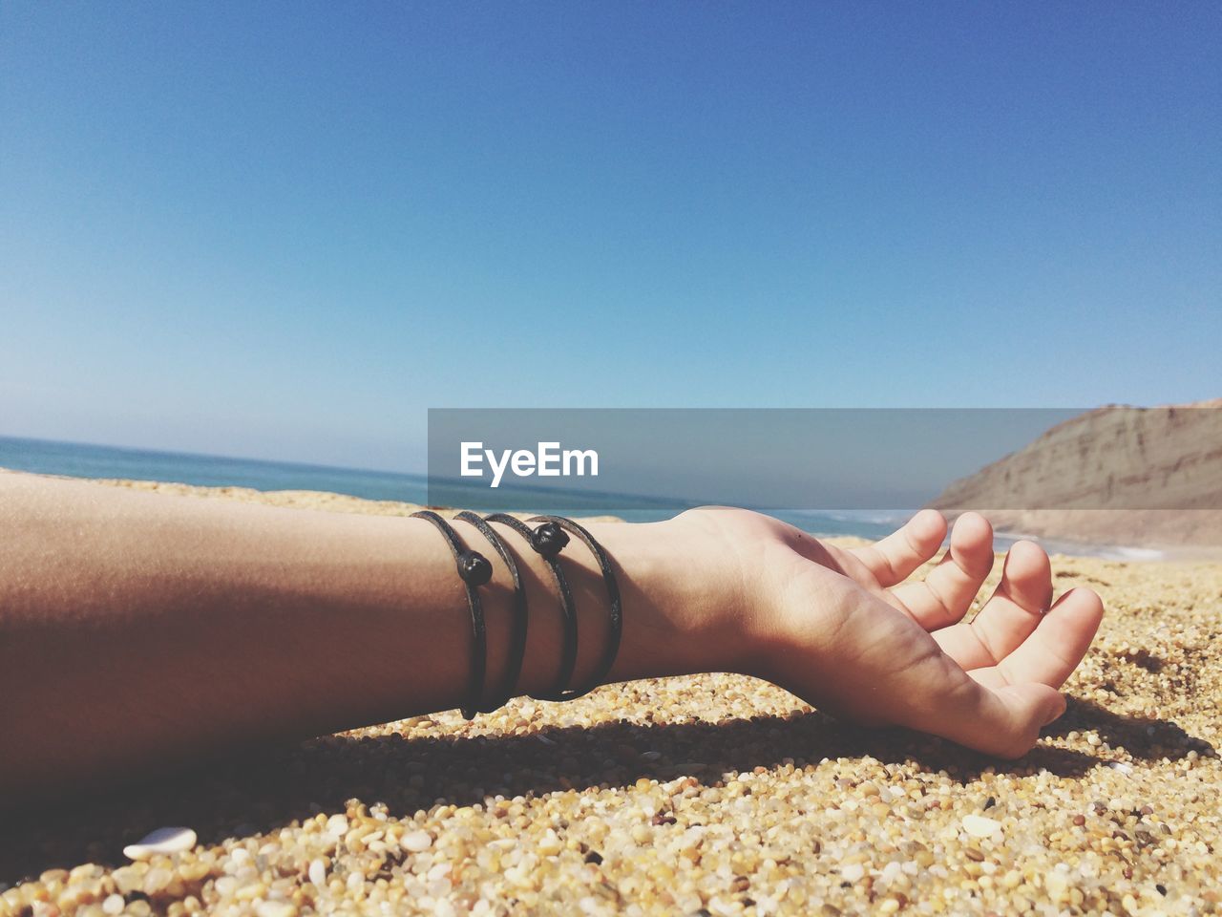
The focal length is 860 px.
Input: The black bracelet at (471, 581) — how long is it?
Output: Maybe 6.1 centimeters.
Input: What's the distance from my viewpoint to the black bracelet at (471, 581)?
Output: The depth is 25.2 centimeters.
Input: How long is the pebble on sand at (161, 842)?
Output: around 1.7 centimeters
